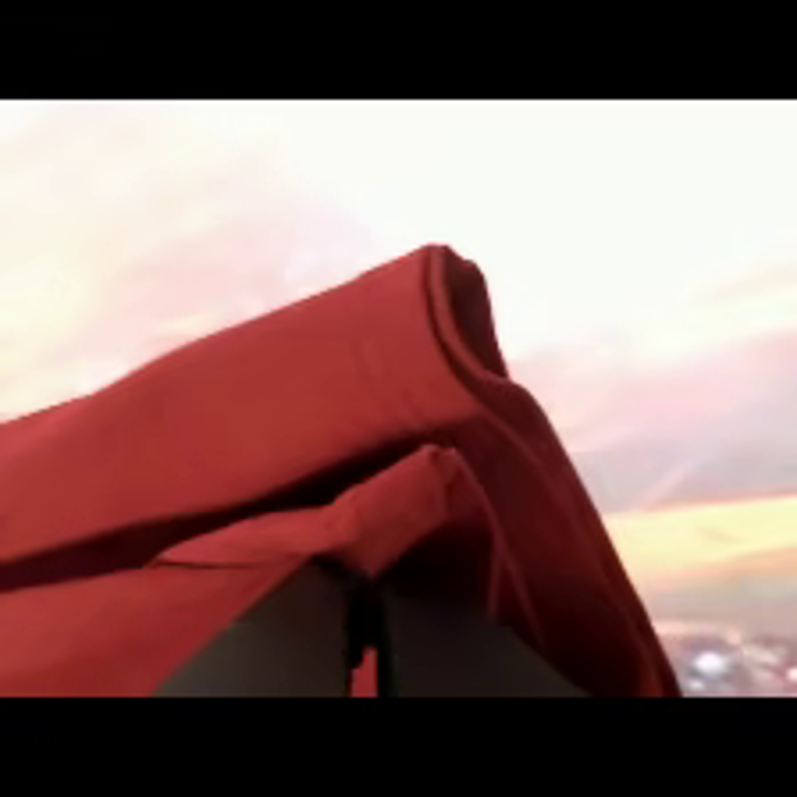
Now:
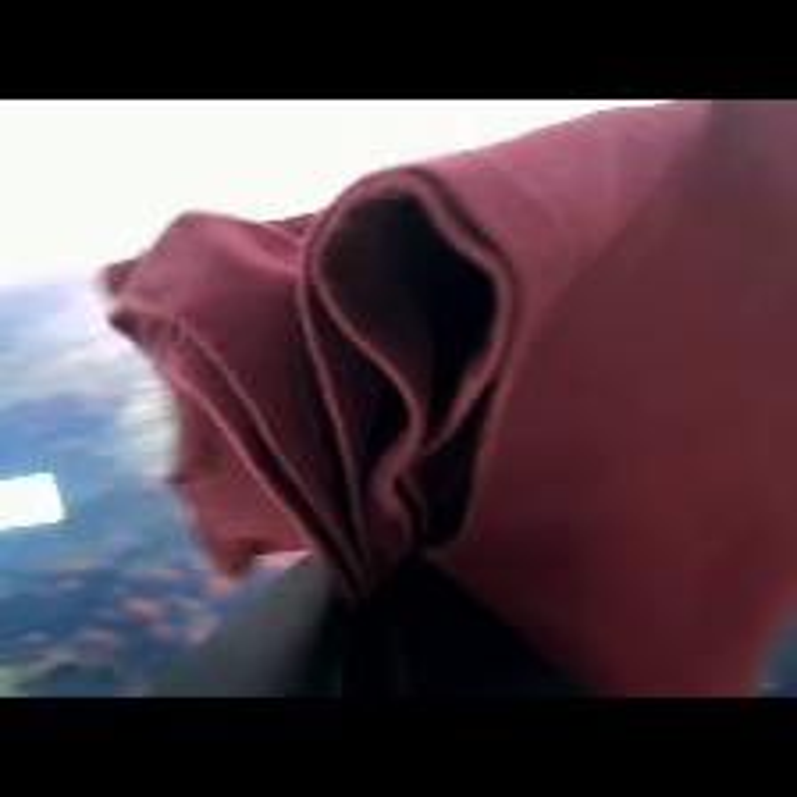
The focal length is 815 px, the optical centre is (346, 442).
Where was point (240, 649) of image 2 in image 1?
on the gripper
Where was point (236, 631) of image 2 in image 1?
on the gripper
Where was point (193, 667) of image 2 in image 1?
on the gripper
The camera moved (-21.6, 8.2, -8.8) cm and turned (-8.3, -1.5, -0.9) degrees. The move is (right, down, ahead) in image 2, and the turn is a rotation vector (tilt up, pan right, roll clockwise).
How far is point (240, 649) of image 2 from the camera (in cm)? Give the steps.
In image 1: it moves with the camera, so can't triangulate
Depth by eye: about 13.3 cm
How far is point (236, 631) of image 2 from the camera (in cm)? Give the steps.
In image 1: it moves with the camera, so can't triangulate
Depth by eye: about 13.9 cm
